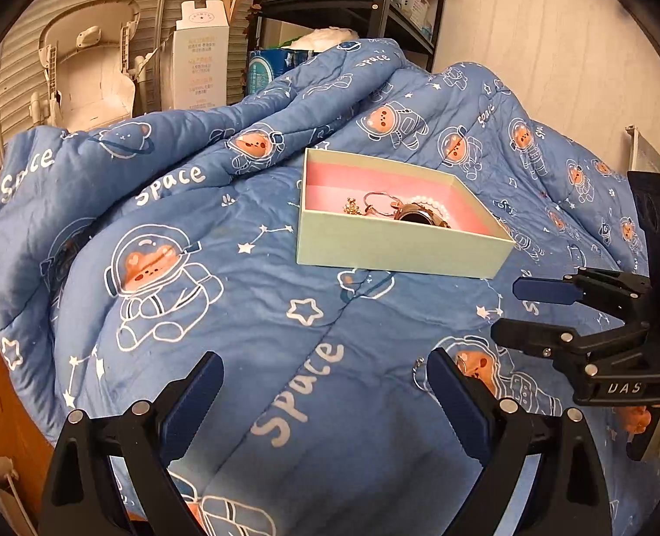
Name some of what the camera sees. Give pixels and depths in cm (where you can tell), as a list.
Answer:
- beige baby seat (91, 79)
- tall white carton (200, 57)
- small silver ring (418, 375)
- quilt (204, 288): 16.0 cm

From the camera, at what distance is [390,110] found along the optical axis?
350 millimetres

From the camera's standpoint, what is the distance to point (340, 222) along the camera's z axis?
18.5 centimetres

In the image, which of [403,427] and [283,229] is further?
[283,229]

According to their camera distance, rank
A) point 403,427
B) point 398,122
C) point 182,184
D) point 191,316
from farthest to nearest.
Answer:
point 398,122
point 182,184
point 191,316
point 403,427

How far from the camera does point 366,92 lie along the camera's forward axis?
1.178 feet

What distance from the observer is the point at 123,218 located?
0.544ft

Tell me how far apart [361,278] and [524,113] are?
55.4 cm

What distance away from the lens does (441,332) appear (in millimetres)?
176

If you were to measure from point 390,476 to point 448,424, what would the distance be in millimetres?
47

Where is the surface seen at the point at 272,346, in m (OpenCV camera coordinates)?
(-0.033, 0.045, 0.145)

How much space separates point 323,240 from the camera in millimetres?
195

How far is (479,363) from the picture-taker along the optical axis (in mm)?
157

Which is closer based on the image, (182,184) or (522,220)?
(182,184)

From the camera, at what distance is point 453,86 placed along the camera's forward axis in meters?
0.345

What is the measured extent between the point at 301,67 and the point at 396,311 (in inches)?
18.00

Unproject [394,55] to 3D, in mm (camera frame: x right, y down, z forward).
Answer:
(127, -421, 391)

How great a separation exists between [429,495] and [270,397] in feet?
0.316
